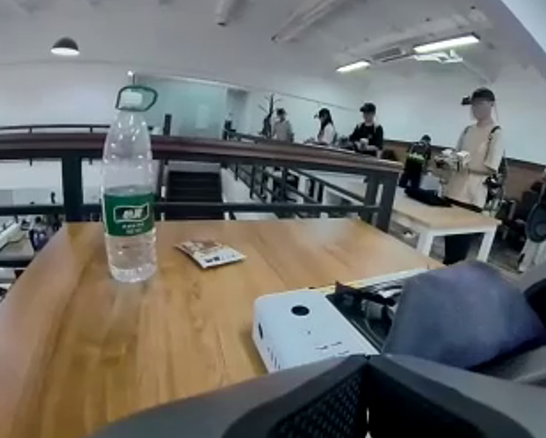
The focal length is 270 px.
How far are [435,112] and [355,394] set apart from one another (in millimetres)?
5345

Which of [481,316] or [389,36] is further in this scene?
[389,36]

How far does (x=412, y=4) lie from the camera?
2.901m

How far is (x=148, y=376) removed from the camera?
1.002 ft

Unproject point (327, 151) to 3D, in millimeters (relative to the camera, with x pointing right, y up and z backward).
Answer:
(205, 269, -1035)

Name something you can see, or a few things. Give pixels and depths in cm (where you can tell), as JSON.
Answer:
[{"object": "clear bottle", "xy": [128, 190]}, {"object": "small flat packet", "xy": [210, 252], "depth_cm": 59.3}]

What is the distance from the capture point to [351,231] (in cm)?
88.1

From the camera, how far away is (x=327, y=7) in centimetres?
360.8

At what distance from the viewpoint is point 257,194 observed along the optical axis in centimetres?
379.9

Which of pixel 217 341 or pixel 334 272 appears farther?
pixel 334 272

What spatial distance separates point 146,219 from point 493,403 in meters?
0.523

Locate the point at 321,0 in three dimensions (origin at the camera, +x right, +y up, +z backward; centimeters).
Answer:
(53.8, 341.7, -352.8)

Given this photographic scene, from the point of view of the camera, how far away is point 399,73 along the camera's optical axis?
15.875ft

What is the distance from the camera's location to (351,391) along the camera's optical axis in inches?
3.31

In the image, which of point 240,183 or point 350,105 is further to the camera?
point 350,105

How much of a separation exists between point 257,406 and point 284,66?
6.329 metres

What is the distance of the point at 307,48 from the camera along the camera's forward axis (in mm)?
5429

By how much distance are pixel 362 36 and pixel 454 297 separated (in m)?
5.860
